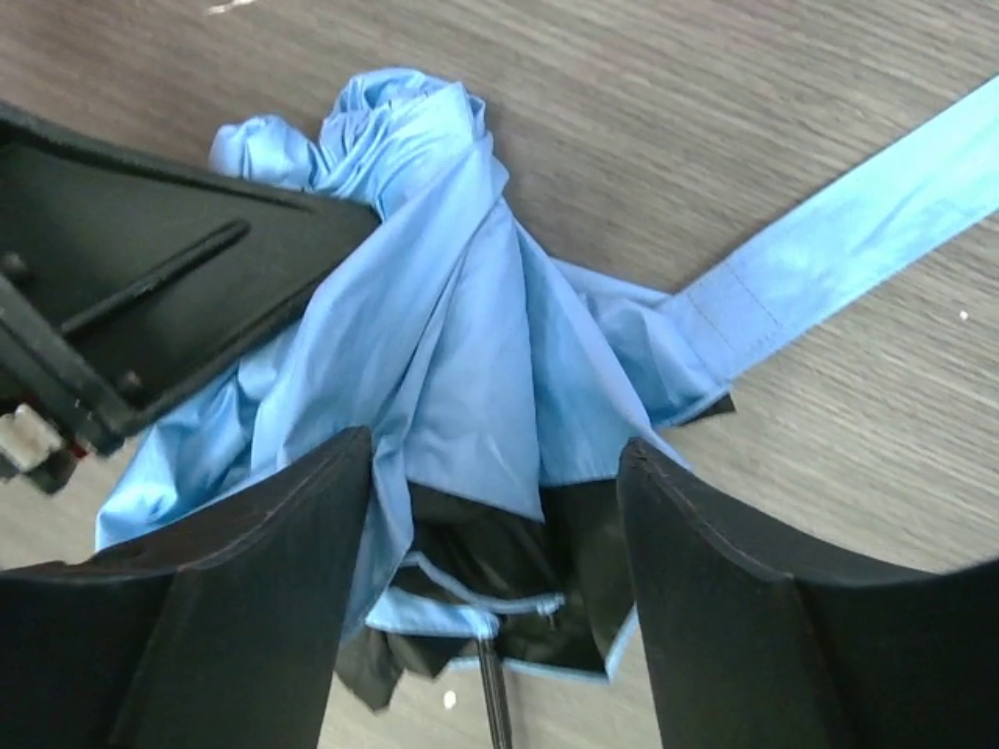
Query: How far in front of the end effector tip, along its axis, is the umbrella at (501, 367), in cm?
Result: 1.9 cm from the fingertips.
